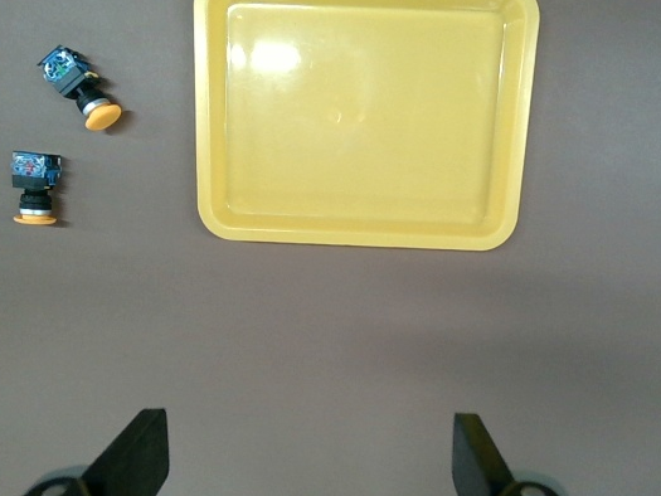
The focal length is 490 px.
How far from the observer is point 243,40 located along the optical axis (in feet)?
1.650

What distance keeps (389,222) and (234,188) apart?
0.174 meters

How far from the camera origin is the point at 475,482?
0.121 m

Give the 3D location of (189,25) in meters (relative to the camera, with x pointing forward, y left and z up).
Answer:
(0.504, 0.145, 0.230)

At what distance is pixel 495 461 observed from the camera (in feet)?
0.383

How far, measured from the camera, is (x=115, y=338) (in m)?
0.581

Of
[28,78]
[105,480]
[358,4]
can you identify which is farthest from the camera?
[28,78]

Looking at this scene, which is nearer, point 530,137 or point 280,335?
point 530,137

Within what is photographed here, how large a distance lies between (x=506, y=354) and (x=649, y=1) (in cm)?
40.0

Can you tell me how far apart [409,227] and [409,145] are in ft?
0.288

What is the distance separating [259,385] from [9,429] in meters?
0.321

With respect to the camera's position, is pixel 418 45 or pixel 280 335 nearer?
pixel 418 45

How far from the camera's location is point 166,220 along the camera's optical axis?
0.549 meters

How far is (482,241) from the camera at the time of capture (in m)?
0.512

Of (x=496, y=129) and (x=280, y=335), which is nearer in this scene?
(x=496, y=129)

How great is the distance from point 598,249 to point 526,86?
201 mm

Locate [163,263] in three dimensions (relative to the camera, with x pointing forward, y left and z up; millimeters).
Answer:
(560, 190, -18)

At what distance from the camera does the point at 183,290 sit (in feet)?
1.853

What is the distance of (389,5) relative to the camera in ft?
1.599

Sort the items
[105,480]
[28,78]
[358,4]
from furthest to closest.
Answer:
[28,78], [358,4], [105,480]

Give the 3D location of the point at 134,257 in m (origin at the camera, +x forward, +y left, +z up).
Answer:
(0.560, 0.223, -0.011)

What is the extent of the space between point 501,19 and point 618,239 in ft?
0.886

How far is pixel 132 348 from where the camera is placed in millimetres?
583
